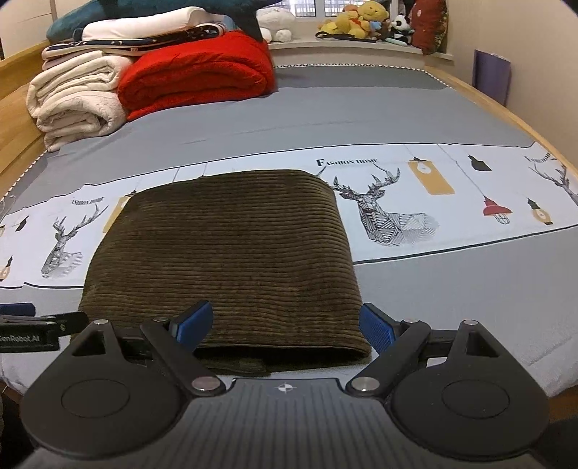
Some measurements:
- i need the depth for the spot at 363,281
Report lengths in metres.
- That's 0.350 m.
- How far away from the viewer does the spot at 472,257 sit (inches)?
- About 14.1 in from the camera.
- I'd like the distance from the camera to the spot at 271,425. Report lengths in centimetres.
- 4.5 cm, roughly.
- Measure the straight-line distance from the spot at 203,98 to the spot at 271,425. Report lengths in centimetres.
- Best guess: 107.1 cm.
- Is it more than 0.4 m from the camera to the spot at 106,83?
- yes
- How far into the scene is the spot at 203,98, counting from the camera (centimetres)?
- About 89.1 cm from the camera.
